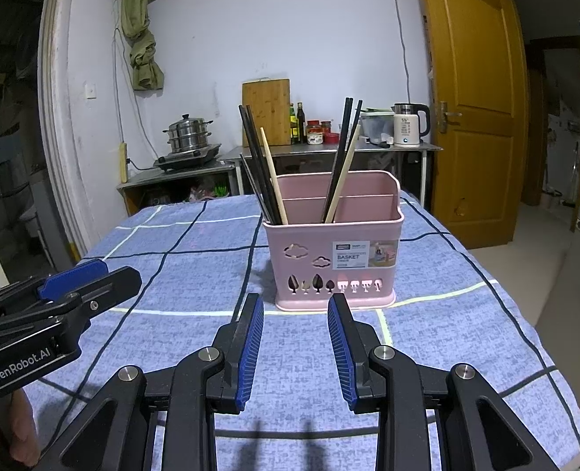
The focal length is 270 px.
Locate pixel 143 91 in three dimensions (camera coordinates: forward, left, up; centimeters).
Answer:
(151.1, 103.0, 101.3)

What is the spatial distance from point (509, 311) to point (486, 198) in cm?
164.2

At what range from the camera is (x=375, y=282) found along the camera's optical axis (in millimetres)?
292

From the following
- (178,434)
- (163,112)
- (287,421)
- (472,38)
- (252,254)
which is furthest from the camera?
(163,112)

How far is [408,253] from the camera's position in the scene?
0.389m

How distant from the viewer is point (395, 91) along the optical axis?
152.5 centimetres

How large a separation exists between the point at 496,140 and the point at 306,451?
6.204 feet

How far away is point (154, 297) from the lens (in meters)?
0.352

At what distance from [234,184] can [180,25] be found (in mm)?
1278

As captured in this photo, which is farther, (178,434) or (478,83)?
(478,83)

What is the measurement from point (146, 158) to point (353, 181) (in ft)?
5.667

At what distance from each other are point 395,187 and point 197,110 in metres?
1.723

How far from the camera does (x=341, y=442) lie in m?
0.158

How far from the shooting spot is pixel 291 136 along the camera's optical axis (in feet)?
5.340

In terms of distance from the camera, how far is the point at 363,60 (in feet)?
4.768

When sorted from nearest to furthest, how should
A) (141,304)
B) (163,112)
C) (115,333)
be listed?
(115,333), (141,304), (163,112)

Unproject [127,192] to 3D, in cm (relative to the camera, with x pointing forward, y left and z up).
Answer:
(138.9, 96.2, 25.4)

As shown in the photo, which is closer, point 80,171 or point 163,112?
point 80,171

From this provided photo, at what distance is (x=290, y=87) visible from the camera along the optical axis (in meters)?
1.557

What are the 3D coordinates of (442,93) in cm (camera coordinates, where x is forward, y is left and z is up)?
(120.2, -86.0, 80.3)

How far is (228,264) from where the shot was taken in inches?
16.36

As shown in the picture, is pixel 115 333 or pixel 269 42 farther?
pixel 269 42

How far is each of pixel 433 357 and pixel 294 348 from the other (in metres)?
0.140
